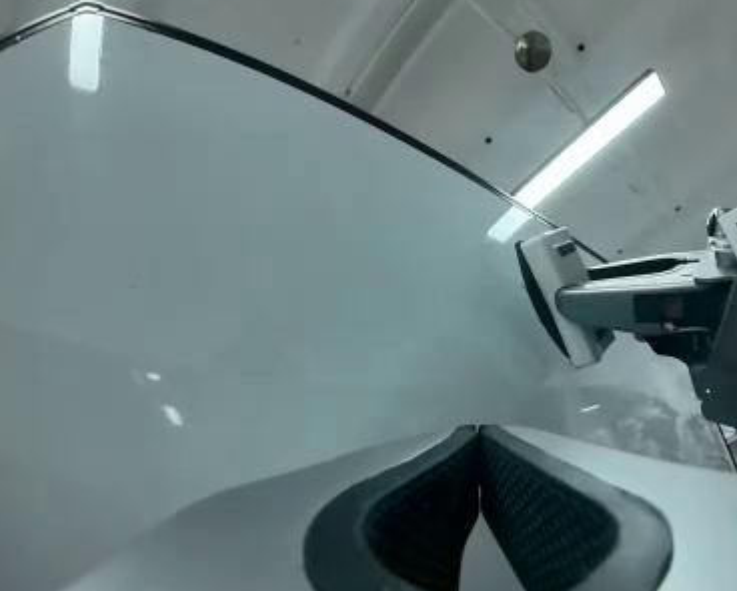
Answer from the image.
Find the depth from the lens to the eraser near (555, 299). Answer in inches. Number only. 7.6
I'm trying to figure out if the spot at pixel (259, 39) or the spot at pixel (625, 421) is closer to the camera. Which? spot at pixel (625, 421)
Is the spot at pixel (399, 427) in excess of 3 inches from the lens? yes
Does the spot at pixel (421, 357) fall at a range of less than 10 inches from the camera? yes
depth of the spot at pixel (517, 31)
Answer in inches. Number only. 53.6
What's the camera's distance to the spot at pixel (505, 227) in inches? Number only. 13.1
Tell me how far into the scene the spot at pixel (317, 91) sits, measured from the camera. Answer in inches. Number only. 11.4
